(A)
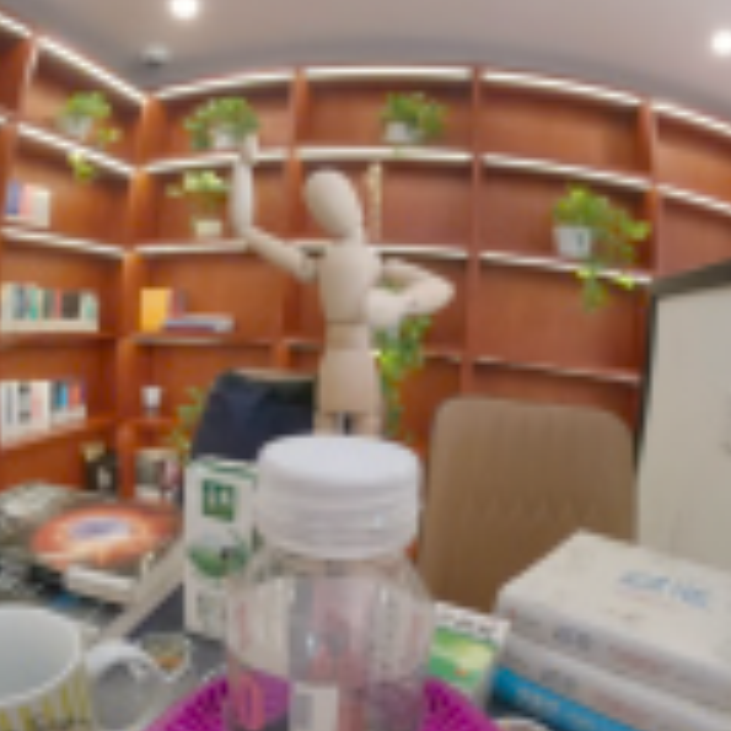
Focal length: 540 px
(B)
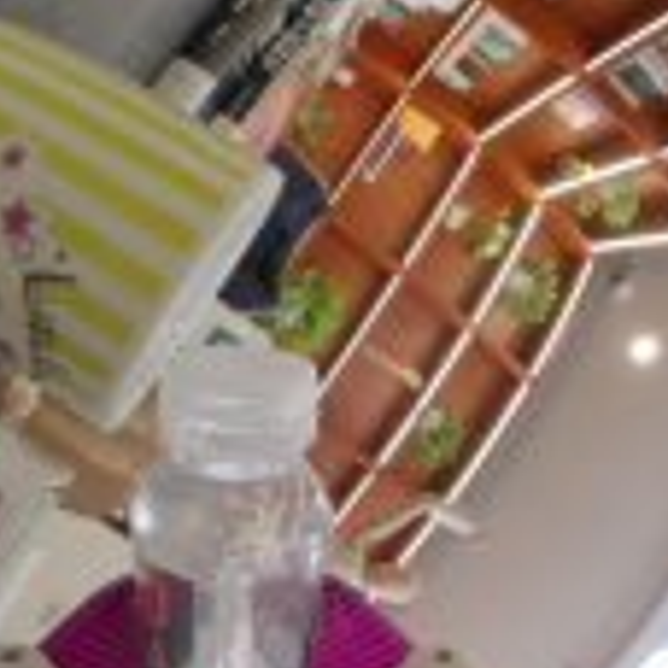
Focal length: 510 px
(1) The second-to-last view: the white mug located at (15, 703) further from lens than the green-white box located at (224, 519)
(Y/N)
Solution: N.
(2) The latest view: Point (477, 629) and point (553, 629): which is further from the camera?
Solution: point (477, 629)
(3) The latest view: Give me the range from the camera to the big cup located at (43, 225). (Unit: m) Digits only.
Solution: 0.077
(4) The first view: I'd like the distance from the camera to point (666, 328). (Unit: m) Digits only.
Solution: 1.036
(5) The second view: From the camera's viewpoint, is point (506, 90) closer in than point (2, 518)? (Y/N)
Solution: N.
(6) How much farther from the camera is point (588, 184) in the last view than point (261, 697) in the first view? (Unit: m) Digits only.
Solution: 1.891
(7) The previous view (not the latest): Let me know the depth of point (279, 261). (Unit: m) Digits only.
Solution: 0.329
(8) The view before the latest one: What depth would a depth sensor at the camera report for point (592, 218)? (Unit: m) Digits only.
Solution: 1.991
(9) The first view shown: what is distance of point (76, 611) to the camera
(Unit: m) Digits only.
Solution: 0.314
